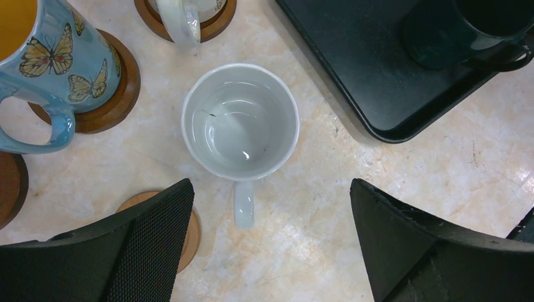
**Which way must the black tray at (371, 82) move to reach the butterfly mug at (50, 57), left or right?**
left

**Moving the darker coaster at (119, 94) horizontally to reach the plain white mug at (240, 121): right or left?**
right

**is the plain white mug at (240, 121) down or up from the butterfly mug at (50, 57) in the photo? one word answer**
down

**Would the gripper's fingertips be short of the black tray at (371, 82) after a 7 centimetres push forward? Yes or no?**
Yes

